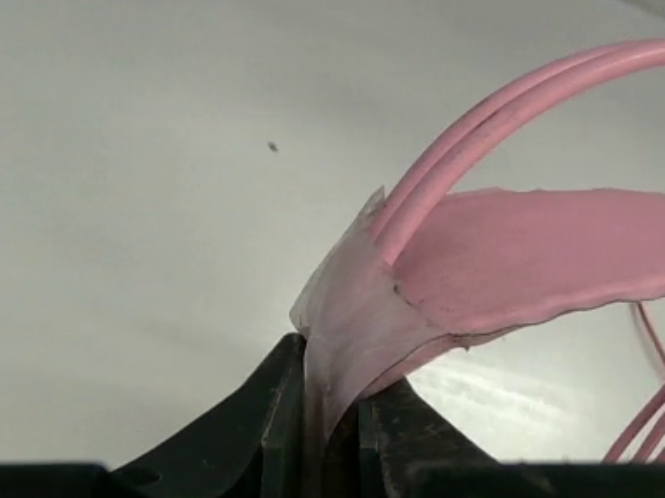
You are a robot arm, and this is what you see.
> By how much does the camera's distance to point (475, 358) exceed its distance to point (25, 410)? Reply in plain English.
By about 63 mm.
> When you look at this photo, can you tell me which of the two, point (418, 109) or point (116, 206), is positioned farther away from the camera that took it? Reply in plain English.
That's point (418, 109).
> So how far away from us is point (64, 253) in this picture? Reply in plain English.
Looks like 354 mm.
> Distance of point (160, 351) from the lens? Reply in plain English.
I'd say 351 mm.
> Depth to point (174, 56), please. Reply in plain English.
Roughly 401 mm.
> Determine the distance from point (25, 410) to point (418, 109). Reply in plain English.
Straight line: 281 mm.
